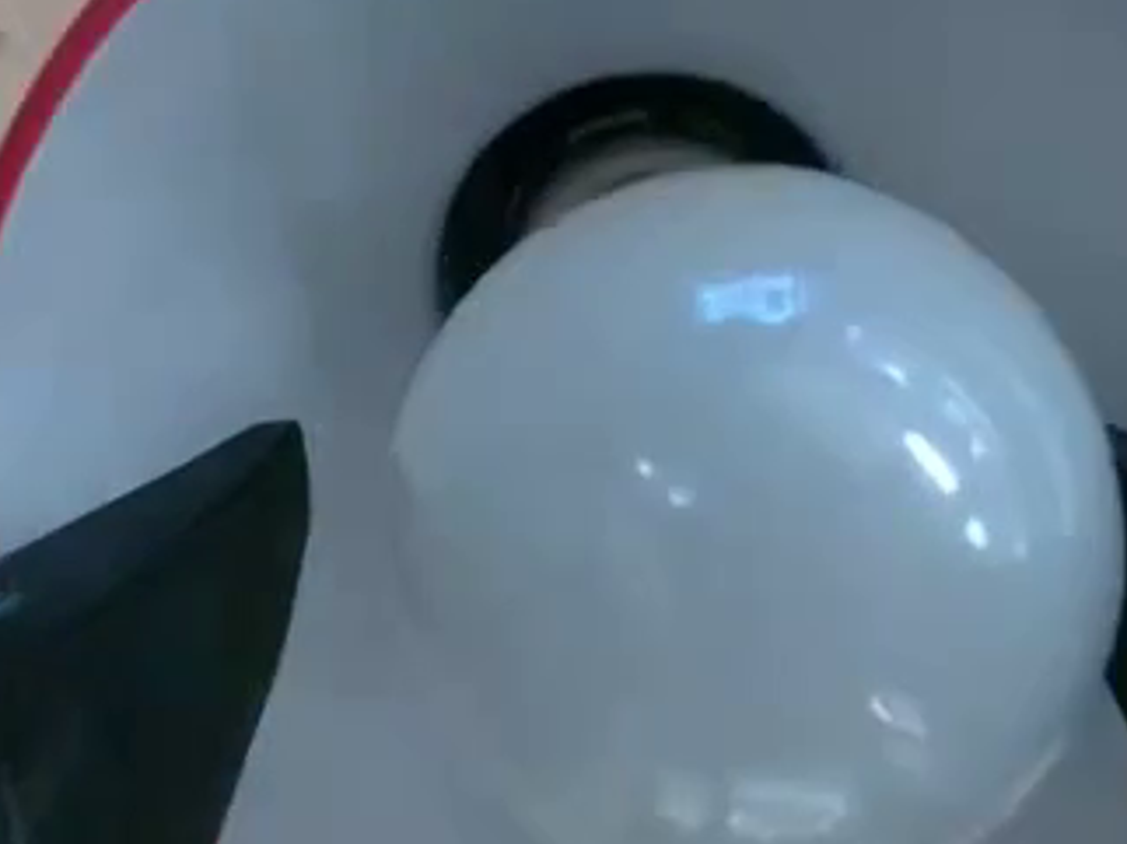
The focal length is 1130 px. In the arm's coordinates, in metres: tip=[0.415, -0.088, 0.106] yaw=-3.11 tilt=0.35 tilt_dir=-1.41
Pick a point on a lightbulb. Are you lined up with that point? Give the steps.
Lightbulb: pixel (750, 530)
Where the gripper would land: (684, 464)
Gap right in the picture ~ 0.003 m
Gap up in the picture ~ -0.001 m
Picture right, in the arm's axes = (cos(yaw), sin(yaw)) = (cos(-3.11), sin(-3.11)) = (-1.000, -0.032)
Picture up, in the arm's axes = (-sin(yaw), cos(yaw)) = (0.032, -1.000)
Move = gap right * picture right + gap up * picture up = 0.003 * (-1.000, -0.032) + (-0.001) * (0.032, -1.000) = (-0.003, 0.001) m
Target = tip + move = (0.415, -0.088) + (-0.003, 0.001) = (0.412, -0.087) m
Distance to move = sqrt((-0.003)**2 + 0.001**2) = 0.003 m
Lined up (within 0.02 m)? 0.003 < 0.02, so yes
